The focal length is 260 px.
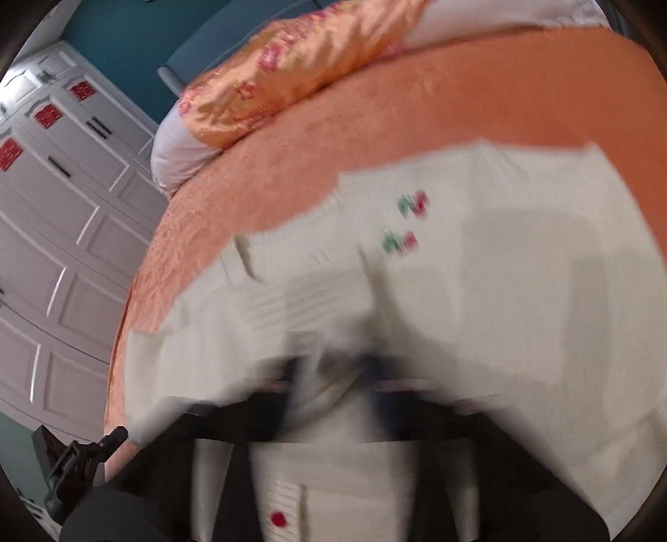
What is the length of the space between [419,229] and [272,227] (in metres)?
0.185

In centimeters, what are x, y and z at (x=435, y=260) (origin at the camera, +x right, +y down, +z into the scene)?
(5.6, -0.6, 13.7)

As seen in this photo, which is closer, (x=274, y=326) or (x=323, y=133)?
(x=274, y=326)

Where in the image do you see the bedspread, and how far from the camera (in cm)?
(417,104), 26.3 cm

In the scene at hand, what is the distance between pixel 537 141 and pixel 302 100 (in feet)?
1.792

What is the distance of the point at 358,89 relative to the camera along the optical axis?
38.2 cm

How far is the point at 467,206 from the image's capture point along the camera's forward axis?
0.450ft

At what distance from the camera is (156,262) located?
511 mm

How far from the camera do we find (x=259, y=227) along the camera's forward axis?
30.2 cm

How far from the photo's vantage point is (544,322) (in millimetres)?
87

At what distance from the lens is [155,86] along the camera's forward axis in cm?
106.1

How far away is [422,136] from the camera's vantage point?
0.227m

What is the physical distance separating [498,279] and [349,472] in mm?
123

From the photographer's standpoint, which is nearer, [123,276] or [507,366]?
[507,366]

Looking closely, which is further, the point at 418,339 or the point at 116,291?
the point at 116,291

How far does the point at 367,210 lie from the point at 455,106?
18.9 centimetres

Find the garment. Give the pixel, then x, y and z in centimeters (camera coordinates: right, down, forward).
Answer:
(500, 271), at (8.4, 0.0, 11.1)

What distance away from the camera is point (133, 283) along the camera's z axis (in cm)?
55.0

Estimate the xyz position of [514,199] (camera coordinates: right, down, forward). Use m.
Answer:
(0.102, -0.041, 0.115)
